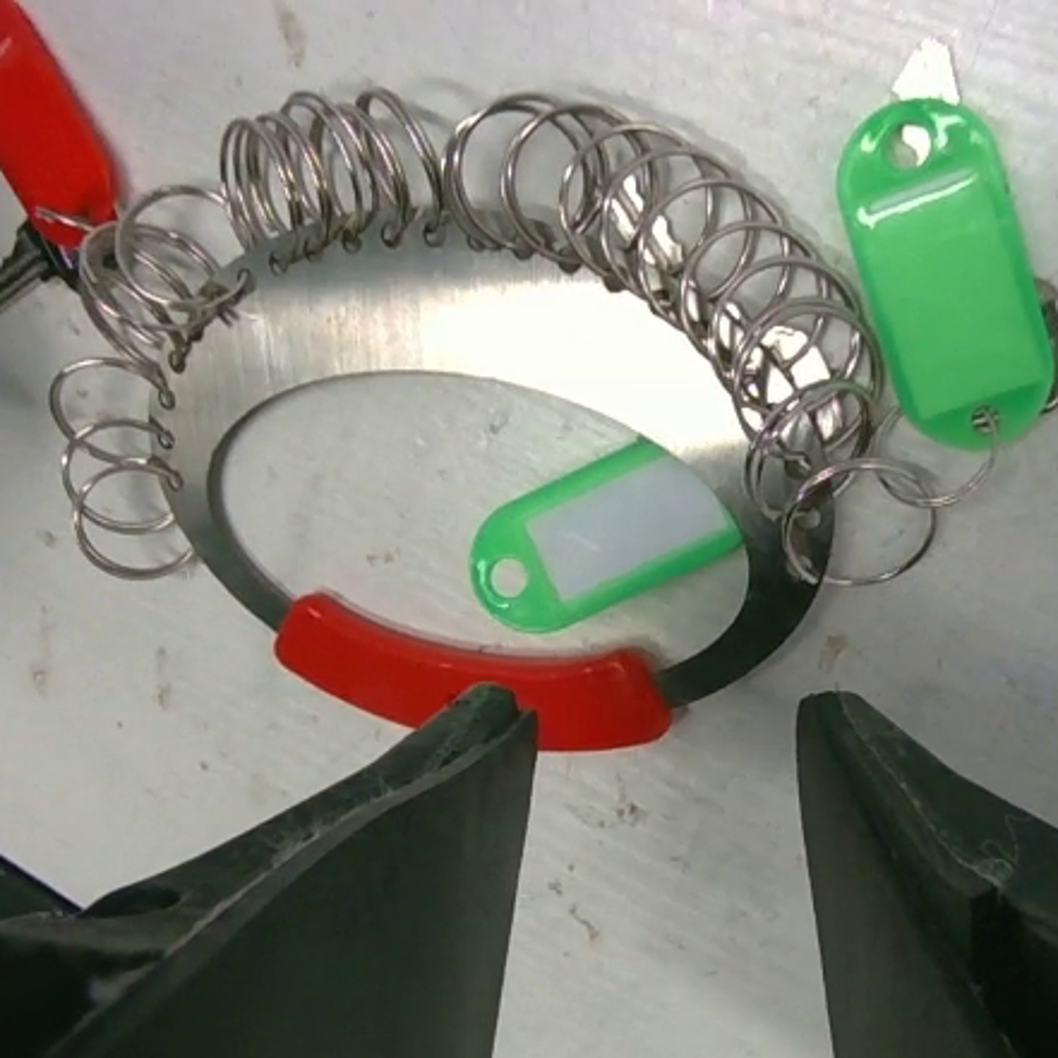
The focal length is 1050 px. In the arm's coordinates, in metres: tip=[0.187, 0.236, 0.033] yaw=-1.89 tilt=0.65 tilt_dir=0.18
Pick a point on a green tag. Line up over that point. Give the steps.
Green tag: pixel (608, 567)
Going straight down, the gripper lands at: (718, 635)
Offset right in the image ≈ -0.020 m
Offset up in the image ≈ 0.010 m
Image right, in the arm's axes = (cos(yaw), sin(yaw)) = (cos(-1.89), sin(-1.89)) = (-0.314, -0.949)
Image up, in the arm's axes = (-sin(yaw), cos(yaw)) = (0.949, -0.314)
Move = offset right · image right + offset up · image up = -0.020 · (-0.314, -0.949) + 0.010 · (0.949, -0.314) = (0.016, 0.016) m
Goal = tip + move = (0.187, 0.236) + (0.016, 0.016) = (0.203, 0.252) m
Distance to move = √(0.016² + 0.016²) = 0.023 m
Lined up before moving (within 0.02 m)? 0.023 ≥ 0.02, so no
